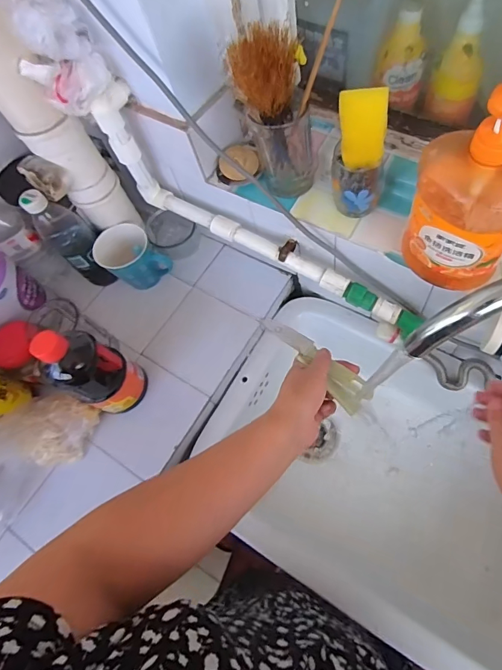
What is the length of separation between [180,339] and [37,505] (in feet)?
1.04

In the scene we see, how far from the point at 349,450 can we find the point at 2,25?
82.1 cm

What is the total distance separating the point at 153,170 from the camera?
0.70 meters

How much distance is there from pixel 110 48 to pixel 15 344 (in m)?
0.43

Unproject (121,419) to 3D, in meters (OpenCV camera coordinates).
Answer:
(-0.205, 0.132, 0.749)

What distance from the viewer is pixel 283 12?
48.8 centimetres

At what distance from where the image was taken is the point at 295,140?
0.52 m

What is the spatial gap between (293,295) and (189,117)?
0.38 m

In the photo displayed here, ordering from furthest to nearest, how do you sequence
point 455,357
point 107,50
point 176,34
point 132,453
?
1. point 132,453
2. point 455,357
3. point 107,50
4. point 176,34

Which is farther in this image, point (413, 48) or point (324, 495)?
point (324, 495)

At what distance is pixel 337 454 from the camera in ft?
2.78

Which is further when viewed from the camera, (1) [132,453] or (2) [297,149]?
(1) [132,453]

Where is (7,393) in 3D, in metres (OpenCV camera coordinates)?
(-0.348, 0.078, 0.682)

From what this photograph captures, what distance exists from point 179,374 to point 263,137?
0.42 metres

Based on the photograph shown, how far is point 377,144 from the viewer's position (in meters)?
0.47

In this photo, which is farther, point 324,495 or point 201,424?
point 324,495

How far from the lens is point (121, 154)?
621mm

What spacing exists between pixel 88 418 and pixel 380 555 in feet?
1.82

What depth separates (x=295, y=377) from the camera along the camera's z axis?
18.32 inches

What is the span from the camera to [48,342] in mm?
548

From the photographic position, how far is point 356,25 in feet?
1.64

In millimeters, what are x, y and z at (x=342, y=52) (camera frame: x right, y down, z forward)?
(127, -394, 531)

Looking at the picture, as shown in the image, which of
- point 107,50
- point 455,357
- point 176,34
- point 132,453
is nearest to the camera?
point 176,34
